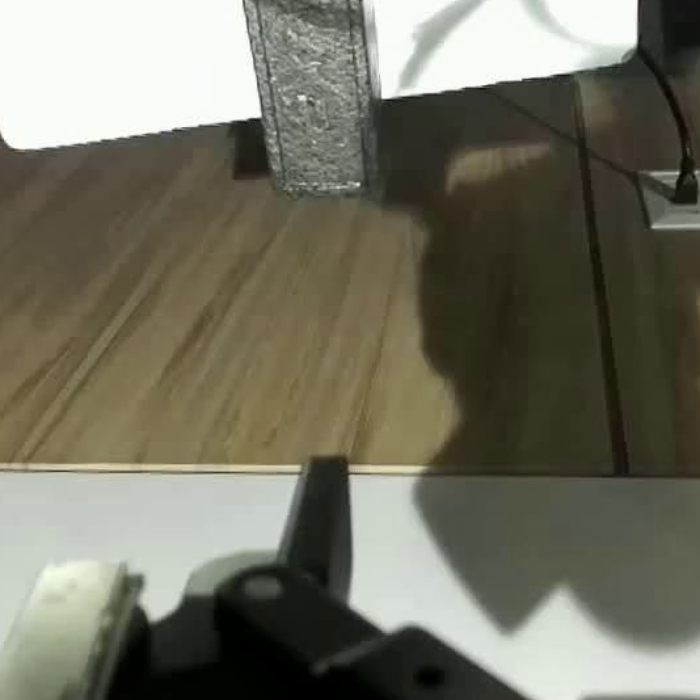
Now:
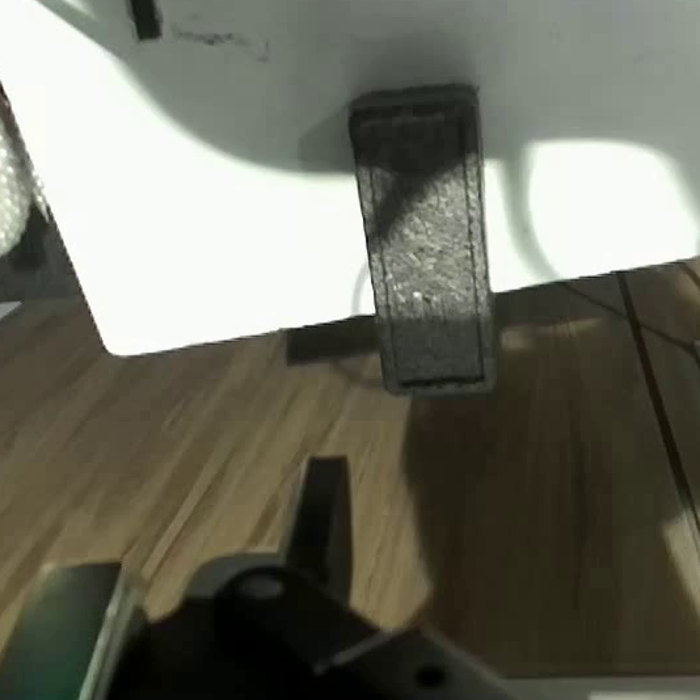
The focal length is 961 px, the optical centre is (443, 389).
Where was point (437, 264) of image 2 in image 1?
[320, 67]
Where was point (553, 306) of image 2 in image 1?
[501, 128]
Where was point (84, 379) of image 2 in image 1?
[29, 185]
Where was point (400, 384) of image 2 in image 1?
[290, 187]
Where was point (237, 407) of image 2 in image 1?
[181, 218]
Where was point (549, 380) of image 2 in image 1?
[491, 204]
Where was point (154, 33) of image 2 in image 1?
out of view
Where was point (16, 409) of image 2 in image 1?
out of view
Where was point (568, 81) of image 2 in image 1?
out of view
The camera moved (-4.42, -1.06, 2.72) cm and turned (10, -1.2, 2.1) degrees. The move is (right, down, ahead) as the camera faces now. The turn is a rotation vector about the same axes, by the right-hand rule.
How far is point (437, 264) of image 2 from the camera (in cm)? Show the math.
Match in image 1: (320, 67)
Lens distortion: small
Corrected for the turn = (320, 67) rotated by (-10, 1.2, -2.1) degrees = (337, 250)
Parallax in x = 337 - 437 = -100 px
Pixels from centre = 337 - 443 = -106 px
Depth = (focal length * move right - pixels from centre * move ahead) / parallax = (961 * (-4.42) - (-106) * 2.72) / (-100) = (-4247.62 - (-288.32)) / (-100) = -3959.3 / (-100) = 39.6 cm
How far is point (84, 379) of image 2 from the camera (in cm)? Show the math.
Match in image 1: (29, 185)
Lens distortion: small
Corrected for the turn = (29, 185) rotated by (-10, 1.2, -2.1) degrees = (57, 371)
Parallax in x = 57 - 84 = -27 px
Pixels from centre = 57 - 443 = -386 px
Depth = (focal length * move right - pixels from centre * move ahead) / parallax = (961 * (-4.42) - (-386) * 2.72) / (-27) = (-4247.62 - (-1049.92)) / (-27) = -3197.7 / (-27) = 118.4 cm
